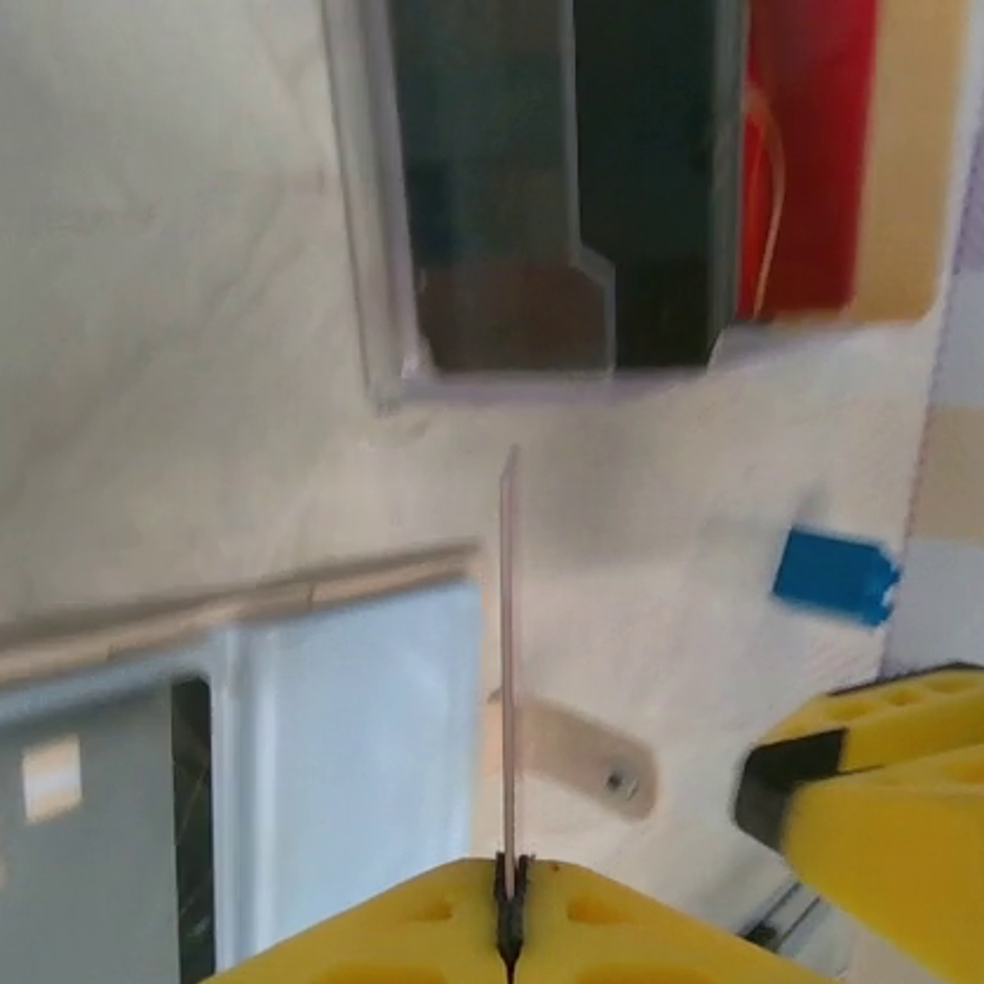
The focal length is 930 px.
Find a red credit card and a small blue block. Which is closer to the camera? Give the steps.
Red credit card: at (809, 76), depth ≈ 18.3 cm
Small blue block: at (839, 576), depth ≈ 38.1 cm
Comparison: 18.3 < 38.1
Closer: red credit card
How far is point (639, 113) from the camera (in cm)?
15.4
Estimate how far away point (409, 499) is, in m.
0.202
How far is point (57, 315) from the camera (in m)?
0.133
